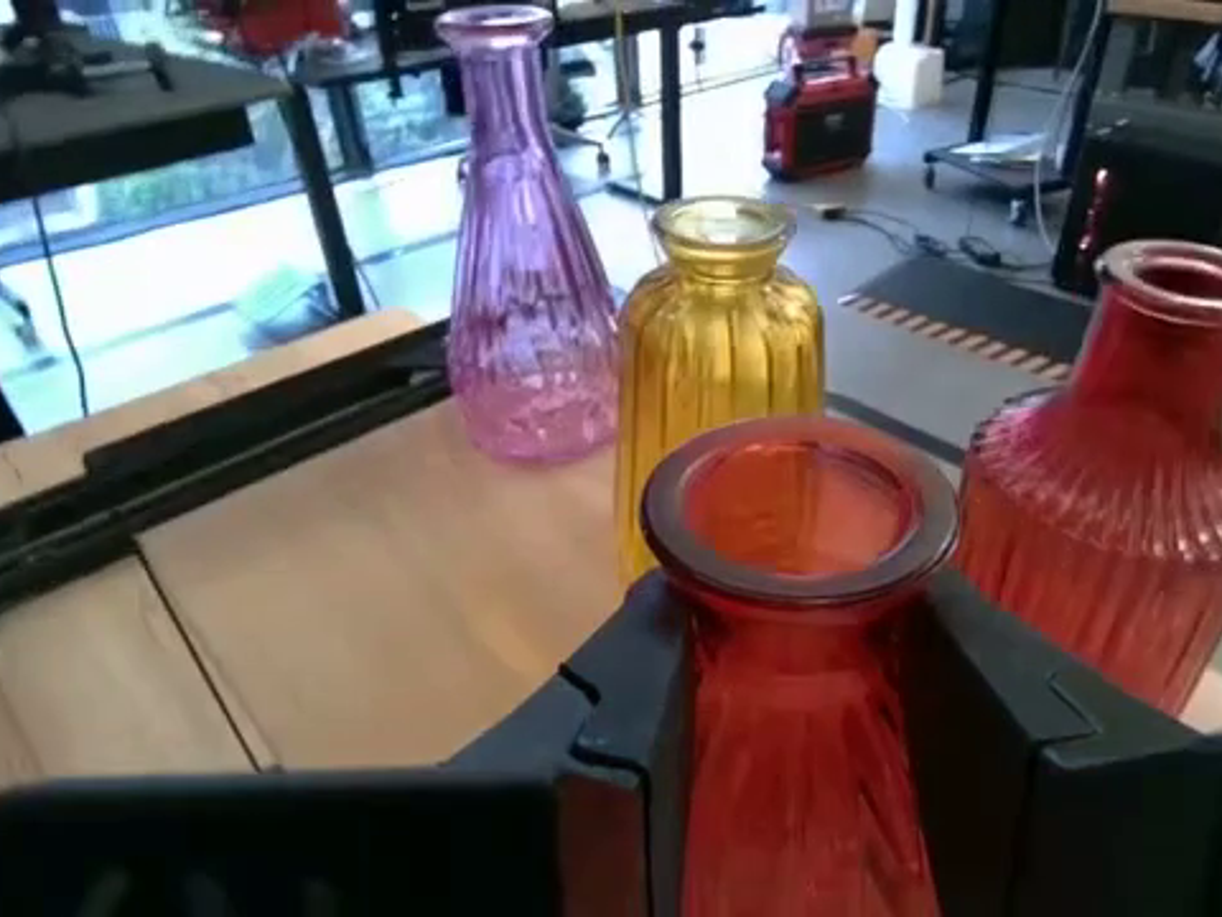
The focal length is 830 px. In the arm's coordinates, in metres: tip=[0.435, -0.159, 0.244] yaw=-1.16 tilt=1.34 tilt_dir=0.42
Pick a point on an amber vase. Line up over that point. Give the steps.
Amber vase: at (721, 319)
Spot straight below the gripper: (792, 601)
Error right in the image ≈ -0.009 m
Error up in the image ≈ 0.110 m
Image right, in the arm's axes = (cos(yaw), sin(yaw)) = (cos(-1.16), sin(-1.16)) = (0.399, -0.917)
Image up, in the arm's axes = (-sin(yaw), cos(yaw)) = (0.917, 0.399)
Move = error right × image right + error up × image up = -0.009 × (0.399, -0.917) + 0.110 × (0.917, 0.399) = (0.097, 0.052) m
New position = tip + move = (0.435, -0.159) + (0.097, 0.052) = (0.532, -0.107) m
Length of the move = √(0.097² + 0.052²) = 0.110 m
Lined up before moving (within 0.02 m)? 0.110 ≥ 0.02, so no
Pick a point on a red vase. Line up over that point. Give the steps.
Red vase: at (1121, 508)
Spot straight below the gripper: (792, 601)
Error right in the image ≈ 0.061 m
Error up in the image ≈ 0.035 m
Image right, in the arm's axes = (cos(yaw), sin(yaw)) = (cos(-1.16), sin(-1.16)) = (0.399, -0.917)
Image up, in the arm's axes = (-sin(yaw), cos(yaw)) = (0.917, 0.399)
Move = error right × image right + error up × image up = 0.061 × (0.399, -0.917) + 0.035 × (0.917, 0.399) = (0.056, -0.042) m
New position = tip + move = (0.435, -0.159) + (0.056, -0.042) = (0.491, -0.201) m
Length of the move = √(0.056² + (-0.042)²) = 0.070 m
Lined up before moving (within 0.02 m)? 0.070 ≥ 0.02, so no
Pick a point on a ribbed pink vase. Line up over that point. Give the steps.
Ribbed pink vase: at (533, 306)
Spot straight below the gripper: (792, 601)
Error right in the image ≈ -0.073 m
Error up in the image ≈ 0.183 m
Image right, in the arm's axes = (cos(yaw), sin(yaw)) = (cos(-1.16), sin(-1.16)) = (0.399, -0.917)
Image up, in the arm's axes = (-sin(yaw), cos(yaw)) = (0.917, 0.399)
Move = error right × image right + error up × image up = -0.073 × (0.399, -0.917) + 0.183 × (0.917, 0.399) = (0.139, 0.140) m
New position = tip + move = (0.435, -0.159) + (0.139, 0.140) = (0.574, -0.019) m
Length of the move = √(0.139² + 0.140²) = 0.197 m
Lined up before moving (within 0.02 m)? 0.197 ≥ 0.02, so no
